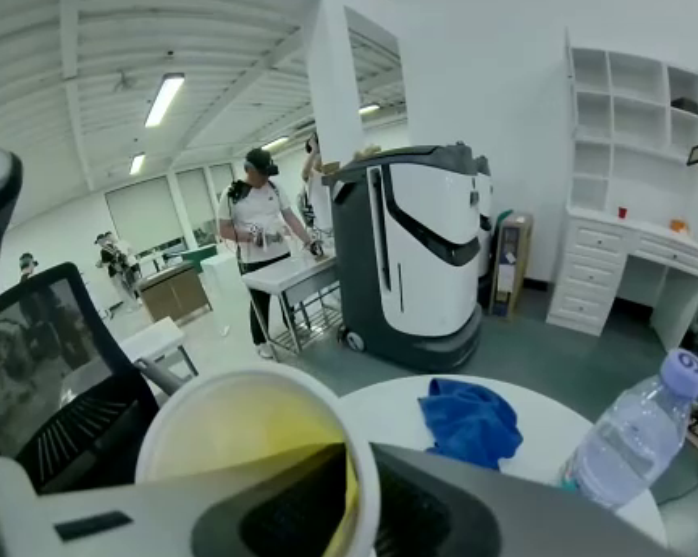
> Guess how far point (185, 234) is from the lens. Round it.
About 5.2 m.
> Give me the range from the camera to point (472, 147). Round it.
About 1.8 m.
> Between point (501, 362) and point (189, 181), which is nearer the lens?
Point (501, 362).
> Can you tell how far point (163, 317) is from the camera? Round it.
About 2.6 m.
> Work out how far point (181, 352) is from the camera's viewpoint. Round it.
About 0.9 m.
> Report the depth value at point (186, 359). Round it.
About 1.0 m.
